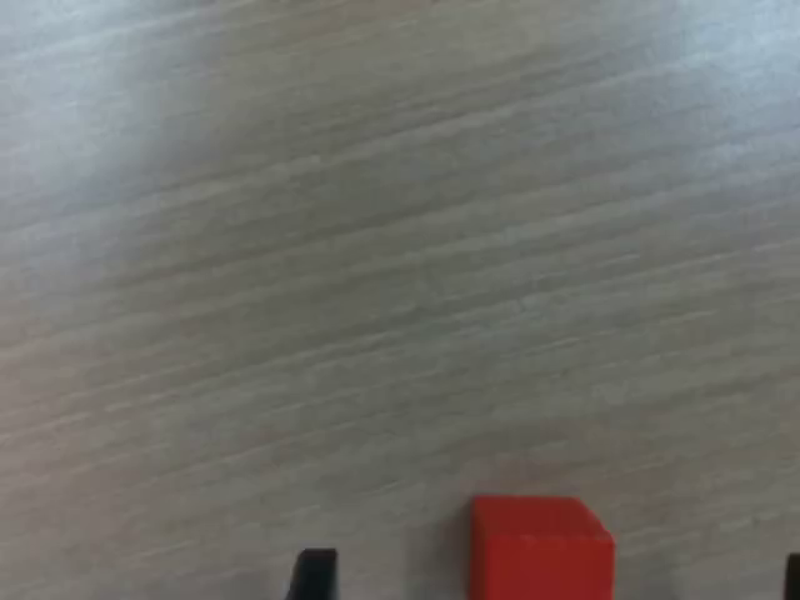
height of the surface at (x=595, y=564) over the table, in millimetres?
26 millimeters
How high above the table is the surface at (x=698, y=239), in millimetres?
0 millimeters
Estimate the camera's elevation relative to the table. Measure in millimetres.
171 millimeters
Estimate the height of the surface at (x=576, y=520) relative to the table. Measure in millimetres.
15 millimeters
